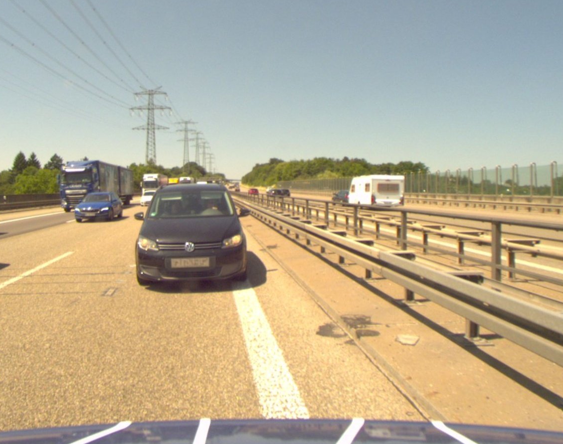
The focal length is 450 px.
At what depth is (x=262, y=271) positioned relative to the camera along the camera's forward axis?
8910 mm

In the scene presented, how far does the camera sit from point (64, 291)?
7.11 m

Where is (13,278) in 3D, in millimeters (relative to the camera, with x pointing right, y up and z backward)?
(-5262, -1116, -8112)

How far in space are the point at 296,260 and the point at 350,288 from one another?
2.55 meters

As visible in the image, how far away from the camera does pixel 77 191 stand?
1227 inches

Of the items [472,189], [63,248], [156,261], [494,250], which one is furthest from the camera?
[472,189]

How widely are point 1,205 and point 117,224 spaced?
16.7 m

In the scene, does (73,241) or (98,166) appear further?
(98,166)

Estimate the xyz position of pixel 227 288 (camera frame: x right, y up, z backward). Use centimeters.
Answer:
(-87, -96, -666)

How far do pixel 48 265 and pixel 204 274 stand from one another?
5138 mm

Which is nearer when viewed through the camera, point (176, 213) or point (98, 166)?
point (176, 213)

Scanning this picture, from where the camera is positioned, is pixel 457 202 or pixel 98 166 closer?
pixel 98 166

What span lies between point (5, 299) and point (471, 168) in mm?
43644

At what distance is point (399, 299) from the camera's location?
16.2 feet

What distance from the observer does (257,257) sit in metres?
10.6

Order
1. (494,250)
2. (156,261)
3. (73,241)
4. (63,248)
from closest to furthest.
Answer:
1. (156,261)
2. (494,250)
3. (63,248)
4. (73,241)

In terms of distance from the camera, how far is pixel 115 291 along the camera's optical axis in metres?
7.18

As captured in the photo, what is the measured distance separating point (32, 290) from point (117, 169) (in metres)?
35.2

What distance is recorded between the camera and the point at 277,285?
7678mm

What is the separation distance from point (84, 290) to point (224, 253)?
263 centimetres

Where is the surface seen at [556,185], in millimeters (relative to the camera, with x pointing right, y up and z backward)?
(18105, 2685, -34629)

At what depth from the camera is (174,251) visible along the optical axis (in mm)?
6345

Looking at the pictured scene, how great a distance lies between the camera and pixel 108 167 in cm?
3597
